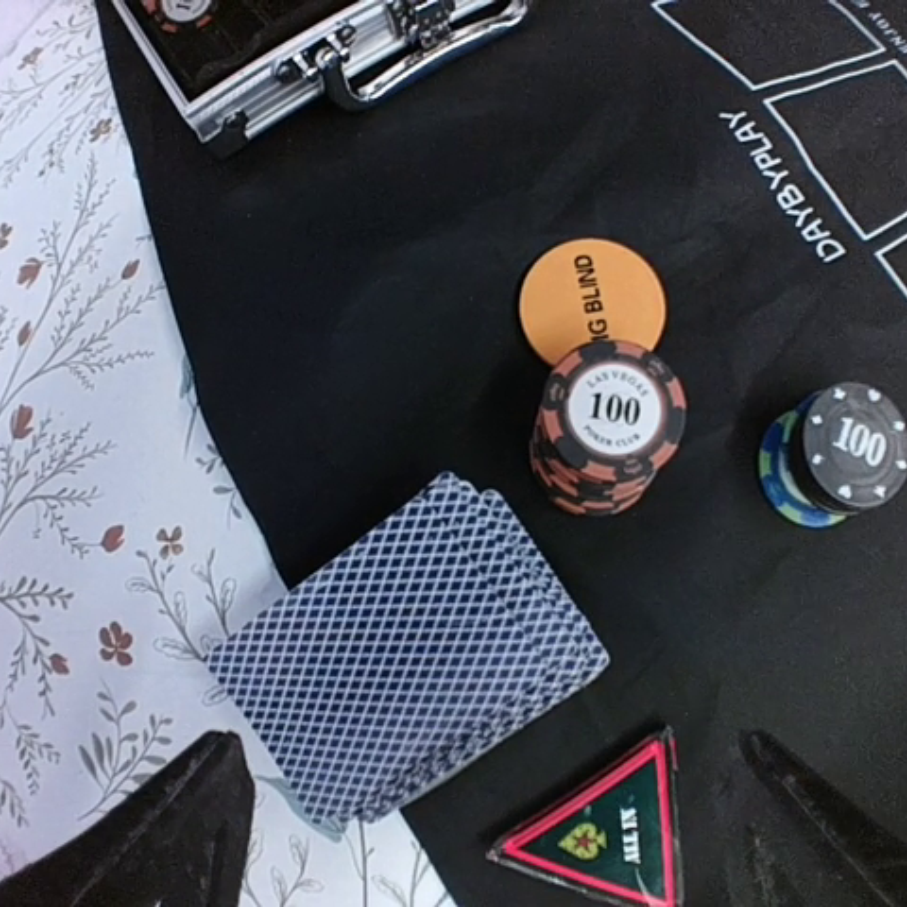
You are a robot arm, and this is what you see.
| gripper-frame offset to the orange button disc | right by 4 cm; up by 4 cm; forward by 15 cm |
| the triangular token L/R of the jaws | right |
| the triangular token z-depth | 17 cm |
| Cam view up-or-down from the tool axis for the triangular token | down |
